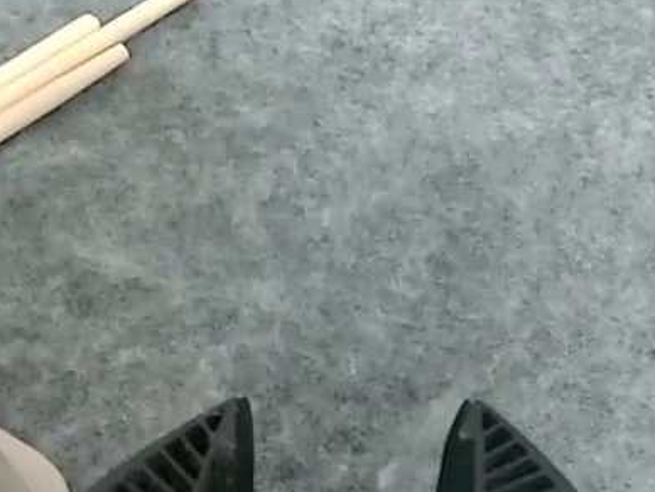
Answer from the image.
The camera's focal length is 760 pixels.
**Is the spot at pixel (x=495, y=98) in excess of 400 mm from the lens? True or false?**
false

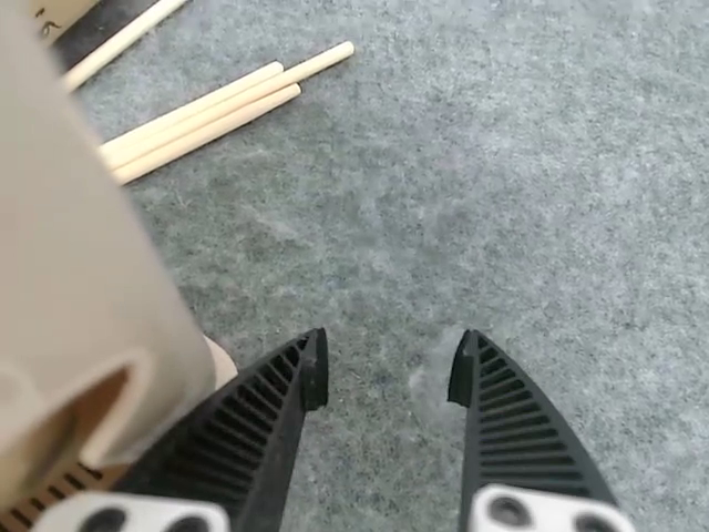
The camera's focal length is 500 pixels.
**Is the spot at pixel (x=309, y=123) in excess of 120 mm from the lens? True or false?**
true

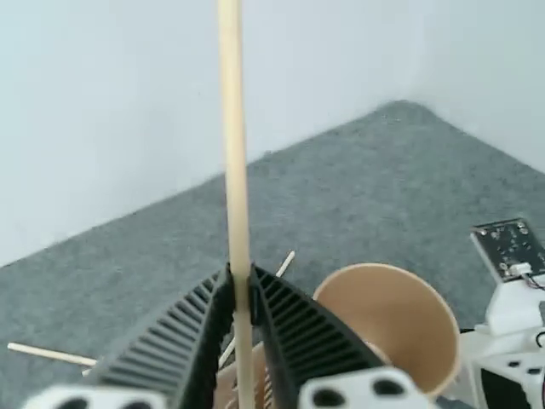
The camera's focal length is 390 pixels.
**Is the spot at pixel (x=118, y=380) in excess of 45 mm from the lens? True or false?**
true

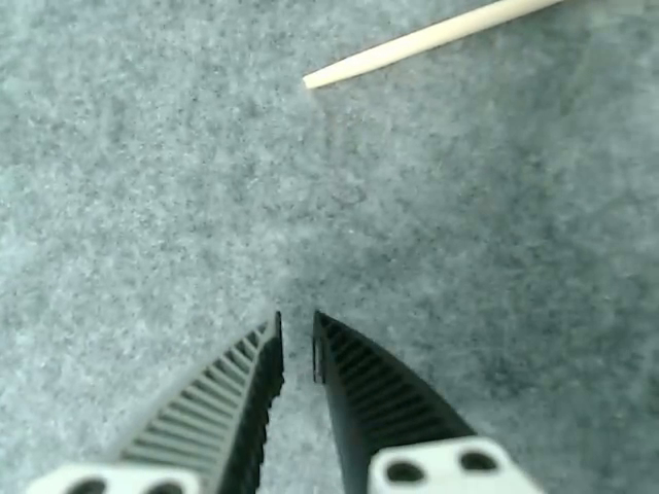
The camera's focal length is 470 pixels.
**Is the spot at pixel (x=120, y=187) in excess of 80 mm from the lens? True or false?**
true

